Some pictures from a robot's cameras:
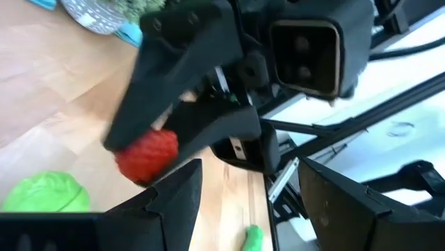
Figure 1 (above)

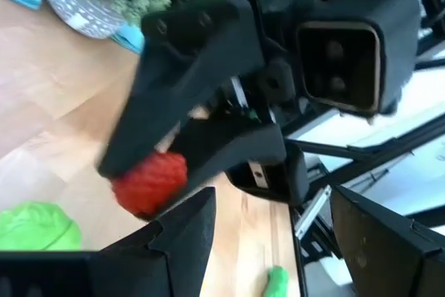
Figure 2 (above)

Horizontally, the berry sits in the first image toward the left.
